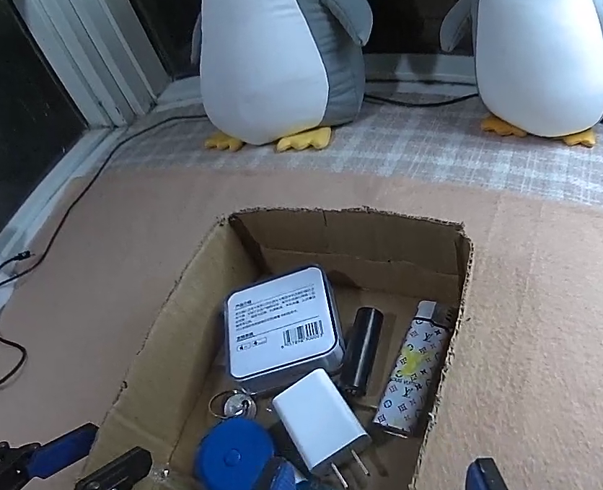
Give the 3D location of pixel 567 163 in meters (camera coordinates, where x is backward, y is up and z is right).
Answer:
(-0.326, 0.081, 0.217)

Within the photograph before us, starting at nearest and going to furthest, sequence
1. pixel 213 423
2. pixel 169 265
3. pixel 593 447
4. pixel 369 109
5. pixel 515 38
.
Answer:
1. pixel 593 447
2. pixel 213 423
3. pixel 515 38
4. pixel 169 265
5. pixel 369 109

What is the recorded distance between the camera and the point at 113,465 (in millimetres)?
205

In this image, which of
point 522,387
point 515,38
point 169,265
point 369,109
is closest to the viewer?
point 522,387

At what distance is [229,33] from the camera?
1.308ft

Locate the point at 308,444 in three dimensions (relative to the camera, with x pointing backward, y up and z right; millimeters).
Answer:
(-208, -99, 2)

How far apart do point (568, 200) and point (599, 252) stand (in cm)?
5.6

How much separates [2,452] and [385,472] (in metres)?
0.237

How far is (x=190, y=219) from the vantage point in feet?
1.392

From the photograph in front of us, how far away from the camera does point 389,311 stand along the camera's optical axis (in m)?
0.271

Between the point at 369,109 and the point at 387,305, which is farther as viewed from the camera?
the point at 369,109

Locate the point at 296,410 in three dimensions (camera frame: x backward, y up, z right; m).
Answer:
(-0.222, -0.086, -0.004)

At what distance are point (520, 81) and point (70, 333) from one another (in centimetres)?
45.3

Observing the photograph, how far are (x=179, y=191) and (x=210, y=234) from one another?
0.199 metres

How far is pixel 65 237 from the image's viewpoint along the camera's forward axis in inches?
20.25

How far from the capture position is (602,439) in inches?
7.01

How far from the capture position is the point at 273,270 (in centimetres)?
32.6

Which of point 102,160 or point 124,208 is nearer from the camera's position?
point 124,208

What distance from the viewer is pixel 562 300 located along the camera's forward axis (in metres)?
0.243

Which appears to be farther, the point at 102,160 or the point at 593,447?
the point at 102,160

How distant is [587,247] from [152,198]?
0.427m

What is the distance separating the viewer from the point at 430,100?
44.4cm

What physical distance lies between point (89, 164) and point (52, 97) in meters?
0.143
